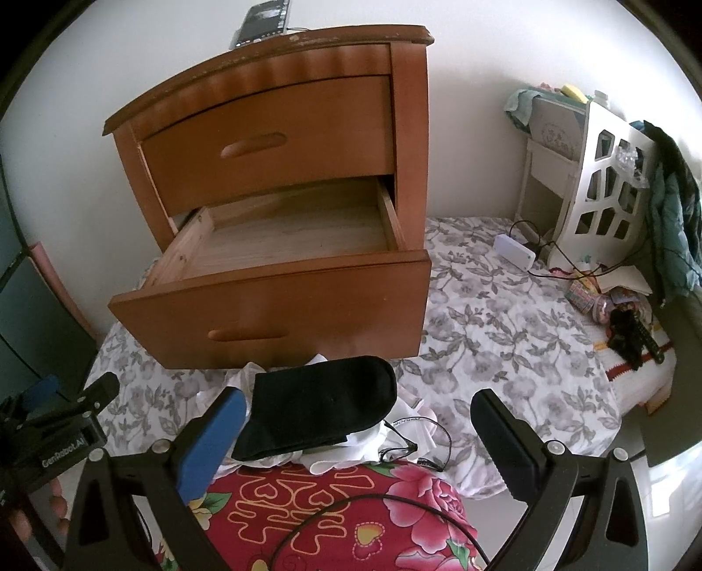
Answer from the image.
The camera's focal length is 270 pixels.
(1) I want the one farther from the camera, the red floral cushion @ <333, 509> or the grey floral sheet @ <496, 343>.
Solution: The grey floral sheet.
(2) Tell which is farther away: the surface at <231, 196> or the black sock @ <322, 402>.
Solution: The surface at <231, 196>.
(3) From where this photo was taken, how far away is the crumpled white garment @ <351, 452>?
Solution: 23 centimeters.
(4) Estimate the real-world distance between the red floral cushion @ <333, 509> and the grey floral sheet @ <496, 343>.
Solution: 40 centimeters.
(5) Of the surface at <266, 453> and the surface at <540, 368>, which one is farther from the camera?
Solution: The surface at <540, 368>.
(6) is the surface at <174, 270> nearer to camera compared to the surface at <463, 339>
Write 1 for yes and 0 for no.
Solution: 1
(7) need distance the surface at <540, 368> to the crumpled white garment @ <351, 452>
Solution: 38 centimeters.
